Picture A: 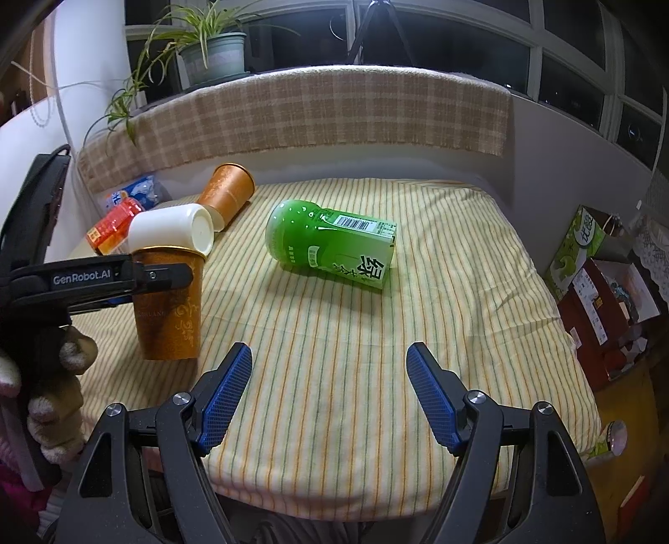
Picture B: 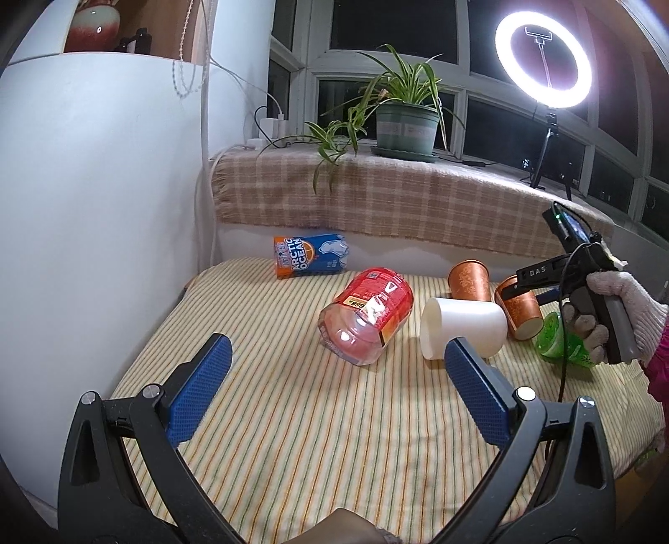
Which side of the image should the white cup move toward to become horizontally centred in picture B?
left
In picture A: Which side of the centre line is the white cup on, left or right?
left
